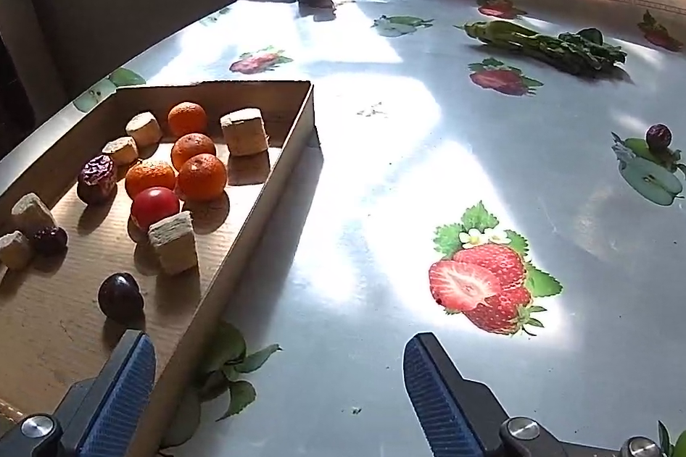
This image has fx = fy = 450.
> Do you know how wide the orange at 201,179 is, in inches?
1.2in.
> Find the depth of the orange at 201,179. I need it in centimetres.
28.6cm.
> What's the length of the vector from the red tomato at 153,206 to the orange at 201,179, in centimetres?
3.7cm.
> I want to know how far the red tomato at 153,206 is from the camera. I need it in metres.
0.267m.
